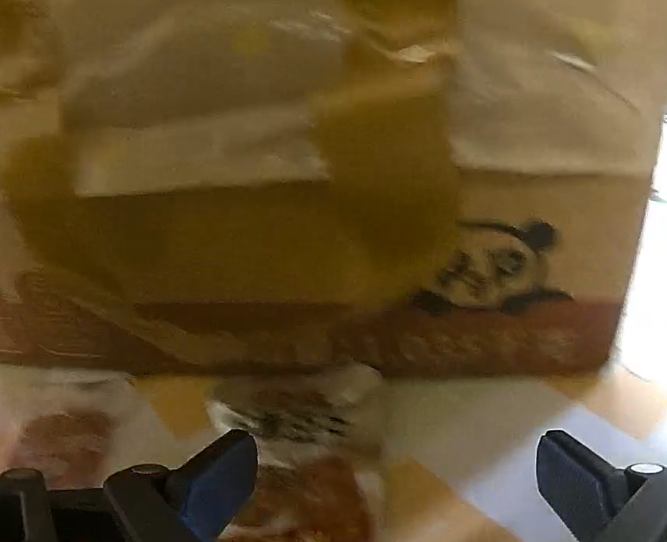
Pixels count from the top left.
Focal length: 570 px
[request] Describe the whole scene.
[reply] A brown cardboard box with shiny tape, a panda face and a reddish band along its bottom fills most of the view. In front of it, small packets with clear wrapping and reddish contents lie on a pale surface patterned with orange-yellow patches. Two dark gripper fingers reach in from the bottom of the slightly blurry picture.
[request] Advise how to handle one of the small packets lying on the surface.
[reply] Grip it gently to avoid tearing the wrapper.
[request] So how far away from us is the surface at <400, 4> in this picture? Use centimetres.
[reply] 12.8
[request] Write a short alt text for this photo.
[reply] A taped cardboard box with a panda printed on it stands behind small clear and reddish packets, with dark gripper fingers in the foreground.
